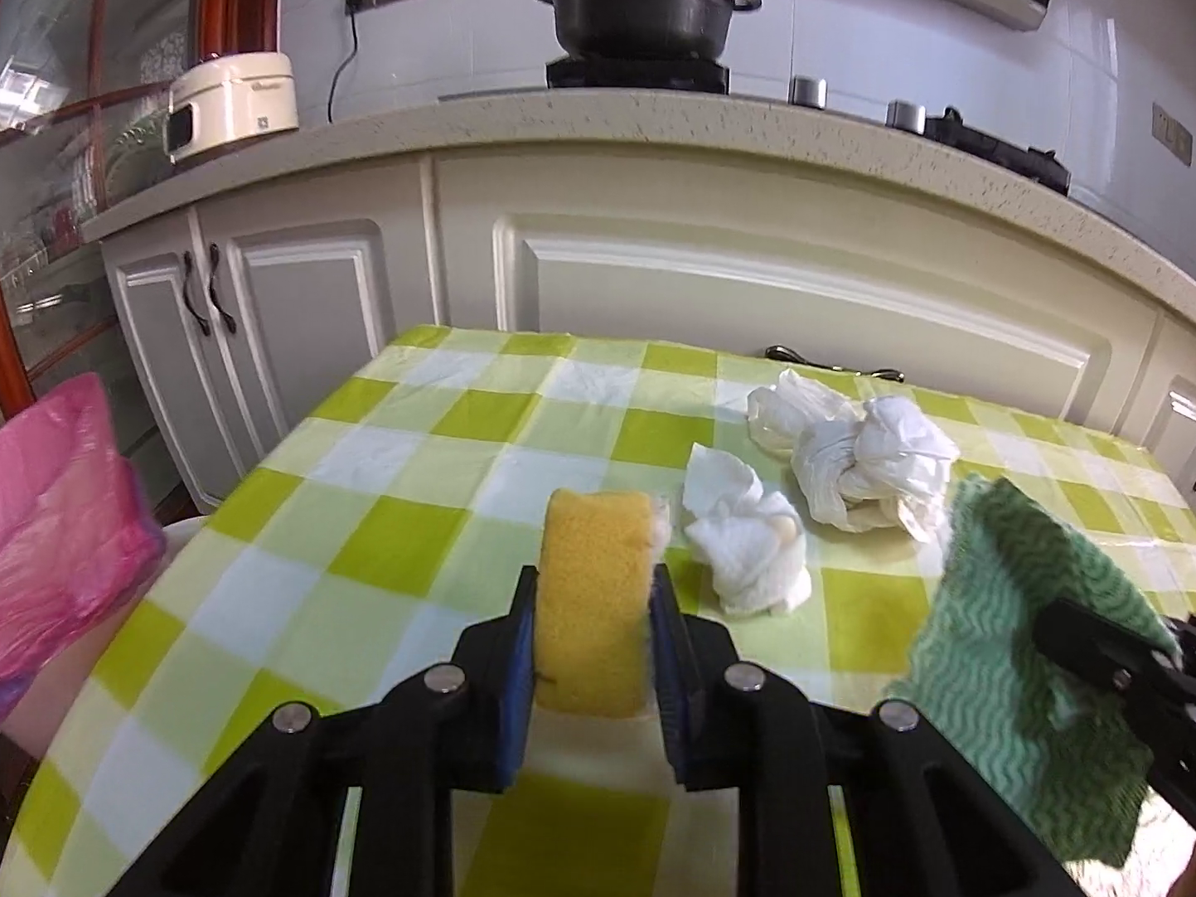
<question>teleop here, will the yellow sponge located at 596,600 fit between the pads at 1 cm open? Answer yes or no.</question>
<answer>no</answer>
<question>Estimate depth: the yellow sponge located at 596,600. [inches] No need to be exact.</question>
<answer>Estimated at 4 in.</answer>
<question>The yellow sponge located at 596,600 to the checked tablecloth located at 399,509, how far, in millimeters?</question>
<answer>That's roughly 177 mm.</answer>
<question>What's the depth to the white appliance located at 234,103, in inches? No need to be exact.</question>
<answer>The depth is 22 in.</answer>
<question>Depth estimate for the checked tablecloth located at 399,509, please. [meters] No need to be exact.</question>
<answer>The camera is 0.25 m from the checked tablecloth located at 399,509.</answer>
